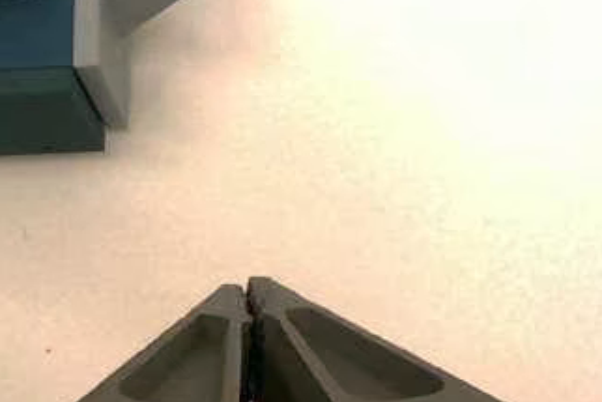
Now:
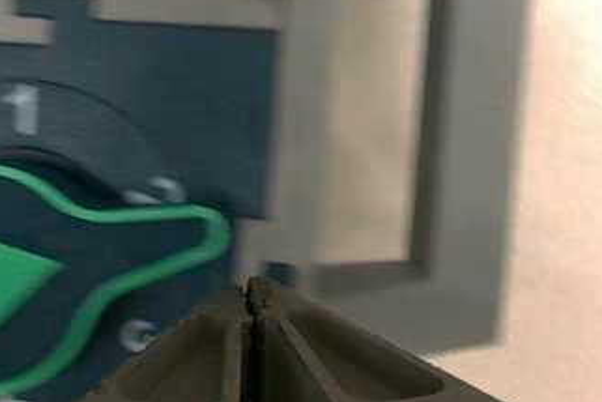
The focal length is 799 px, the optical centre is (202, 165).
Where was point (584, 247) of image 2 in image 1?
[303, 33]
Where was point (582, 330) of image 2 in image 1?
[310, 79]
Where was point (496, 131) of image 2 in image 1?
out of view
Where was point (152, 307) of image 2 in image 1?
out of view
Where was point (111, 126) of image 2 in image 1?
out of view
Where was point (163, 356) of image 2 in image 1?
on the gripper
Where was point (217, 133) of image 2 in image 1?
out of view
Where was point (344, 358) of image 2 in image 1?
on the gripper
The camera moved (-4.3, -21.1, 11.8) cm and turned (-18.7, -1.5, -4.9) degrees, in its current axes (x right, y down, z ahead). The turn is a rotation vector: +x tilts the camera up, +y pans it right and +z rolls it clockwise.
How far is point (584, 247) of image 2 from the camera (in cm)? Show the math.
Match in image 1: (303, 33)
Lens distortion: small
Without the rotation = (303, 33) rotated by (18.7, 1.5, 4.9) degrees = (362, -250)
Shift in y = -250 − 247 = -497 px
Pixels from centre = -250 − 165 = -415 px
Depth = (focal length × move down − pixels from centre × move ahead) ÷ shift = (799 × (-21.1) − (-415) × 11.8) ÷ (-497) = (-16858.9 − (-4897)) ÷ (-497) = -11961.9 ÷ (-497) = 24.1 cm
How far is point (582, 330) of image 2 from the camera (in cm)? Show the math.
Match in image 1: (310, 79)
Lens distortion: small
Without the rotation = (310, 79) rotated by (18.7, 1.5, 4.9) degrees = (362, -194)
Shift in y = -194 − 330 = -524 px
Pixels from centre = -194 − 165 = -359 px
Depth = (focal length × move down − pixels from centre × move ahead) ÷ shift = (799 × (-21.1) − (-359) × 11.8) ÷ (-524) = (-16858.9 − (-4236.2)) ÷ (-524) = -12622.7 ÷ (-524) = 24.1 cm
